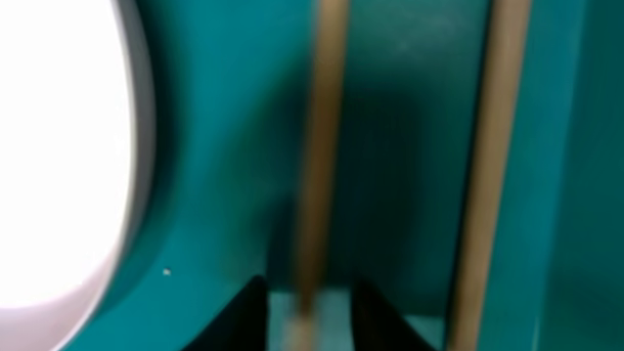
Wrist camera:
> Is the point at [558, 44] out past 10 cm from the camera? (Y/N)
N.
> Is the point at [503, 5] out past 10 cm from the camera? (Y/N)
N.
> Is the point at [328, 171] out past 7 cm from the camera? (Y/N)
Y.
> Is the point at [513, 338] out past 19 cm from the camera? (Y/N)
N.
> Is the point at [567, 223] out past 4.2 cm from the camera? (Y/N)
Y.
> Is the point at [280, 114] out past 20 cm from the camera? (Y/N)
N.
